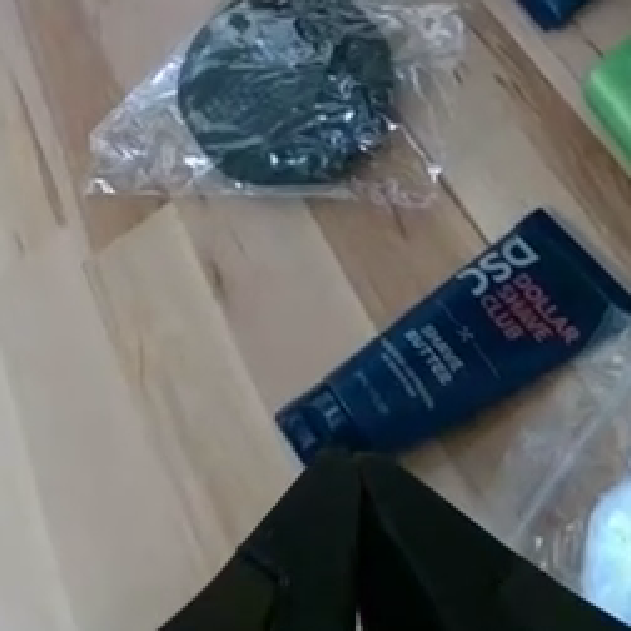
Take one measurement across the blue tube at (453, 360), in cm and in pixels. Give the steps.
Actual size ≈ 3.5 cm
Edges: (413, 309), (489, 406)
Size in the image = √((489 - 413)² + (406 - 309)²) = 123 px
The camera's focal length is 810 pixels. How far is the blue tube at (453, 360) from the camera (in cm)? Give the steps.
Distance from the camera = focal length · actual size / size in the image = 810 · 3.5 / 123 = 23.0 cm
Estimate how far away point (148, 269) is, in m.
0.304
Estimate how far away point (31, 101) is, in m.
0.365
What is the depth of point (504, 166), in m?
0.256
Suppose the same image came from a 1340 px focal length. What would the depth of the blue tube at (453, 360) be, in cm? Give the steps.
Distance from the camera = focal length · actual size / size in the image = 1340 · 3.5 / 123 = 38.1 cm
